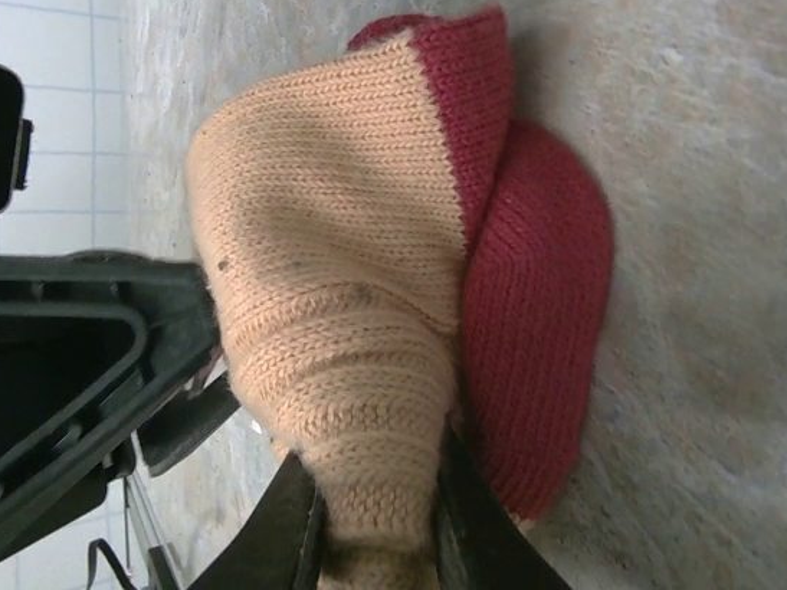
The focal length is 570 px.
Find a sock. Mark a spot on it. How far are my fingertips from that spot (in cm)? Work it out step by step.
Where the fingertips would meet: at (378, 451), depth ≈ 9.5 cm
Sock: at (538, 274), depth ≈ 8.8 cm
Forward = object depth − fingertip depth = 8.8 − 9.5 = -0.7 cm
Right of the fingertips ≈ 2.5 cm
Down from the fingertips ≈ -3.0 cm
Total distance = √(forward² + right² + down²) = √((-0.7)² + 2.5² + (-3.0)²) = 4.0 cm
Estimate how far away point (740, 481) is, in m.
0.070
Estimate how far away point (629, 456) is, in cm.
8.4
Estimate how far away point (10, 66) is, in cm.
59.3
